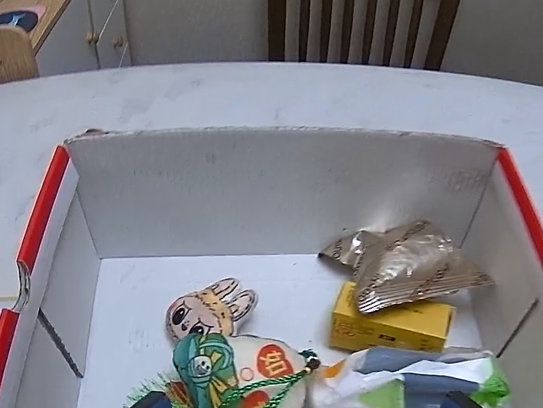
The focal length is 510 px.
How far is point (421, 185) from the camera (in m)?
0.327
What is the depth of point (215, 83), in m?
0.506
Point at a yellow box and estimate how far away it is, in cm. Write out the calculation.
Pixel: (408, 326)
Edges: (332, 312), (445, 338)
Size in the image = √((445 − 332)² + (338 − 312)²) = 116 px
Real size ≈ 7.0 cm
Distance from the camera = focal length × real size / size in the image = 510 × 7.0 / 116 = 30.8 cm
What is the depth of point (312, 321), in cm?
33.9
